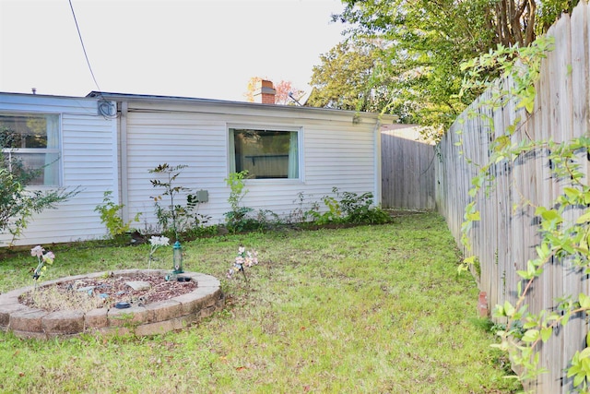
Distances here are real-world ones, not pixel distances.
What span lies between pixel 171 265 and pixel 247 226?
303 centimetres

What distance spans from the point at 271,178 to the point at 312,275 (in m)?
4.70

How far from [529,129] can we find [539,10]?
6.92 meters

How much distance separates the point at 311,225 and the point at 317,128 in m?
2.32

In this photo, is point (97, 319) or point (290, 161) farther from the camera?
point (290, 161)

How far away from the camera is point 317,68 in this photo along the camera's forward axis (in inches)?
915

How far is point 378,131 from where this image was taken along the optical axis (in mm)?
10625

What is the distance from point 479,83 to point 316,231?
631 cm

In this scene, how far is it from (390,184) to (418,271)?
337 inches

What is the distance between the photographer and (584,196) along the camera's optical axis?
4.43 feet

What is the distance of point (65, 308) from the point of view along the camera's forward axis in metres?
3.28

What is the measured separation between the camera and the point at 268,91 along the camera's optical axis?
10.8m

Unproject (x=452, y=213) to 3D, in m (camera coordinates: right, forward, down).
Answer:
(2.51, 6.64, 0.27)

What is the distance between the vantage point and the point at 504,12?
7.43 m

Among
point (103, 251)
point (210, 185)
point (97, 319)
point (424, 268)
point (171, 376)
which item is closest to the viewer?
point (171, 376)

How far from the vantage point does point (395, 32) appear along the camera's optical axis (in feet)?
29.2

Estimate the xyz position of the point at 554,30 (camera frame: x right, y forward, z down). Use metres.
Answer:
(1.10, 1.76, -0.70)

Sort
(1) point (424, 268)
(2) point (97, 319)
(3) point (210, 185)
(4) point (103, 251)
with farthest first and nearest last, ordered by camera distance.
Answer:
(3) point (210, 185)
(4) point (103, 251)
(1) point (424, 268)
(2) point (97, 319)

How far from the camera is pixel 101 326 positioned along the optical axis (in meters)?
3.11

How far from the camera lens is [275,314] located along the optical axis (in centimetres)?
352

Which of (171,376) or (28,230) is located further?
(28,230)

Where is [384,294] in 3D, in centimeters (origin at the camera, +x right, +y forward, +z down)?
(86, 396, 93)
